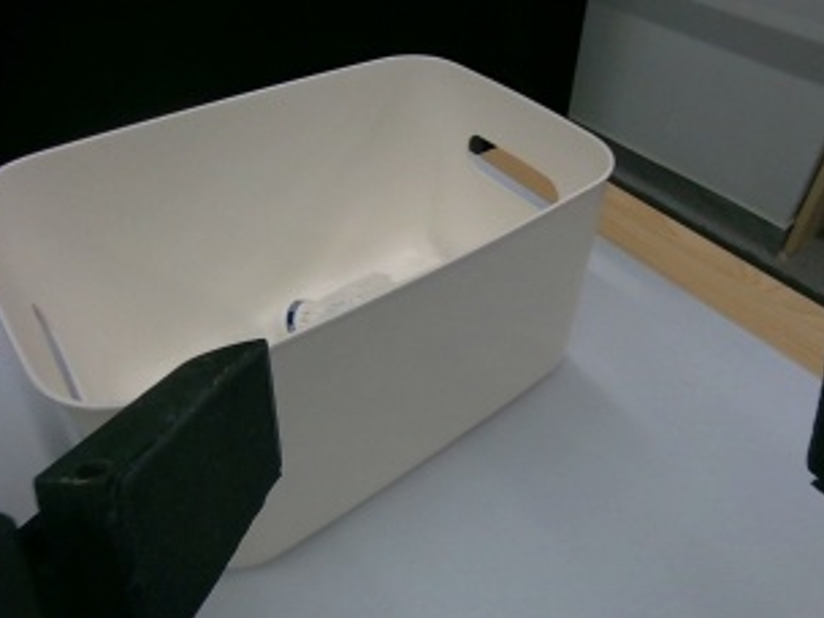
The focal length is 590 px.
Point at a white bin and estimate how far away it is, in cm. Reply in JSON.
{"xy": [304, 196], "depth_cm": 37.8}
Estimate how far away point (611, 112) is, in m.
1.598
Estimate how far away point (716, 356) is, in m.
0.397
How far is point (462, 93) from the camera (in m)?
0.364
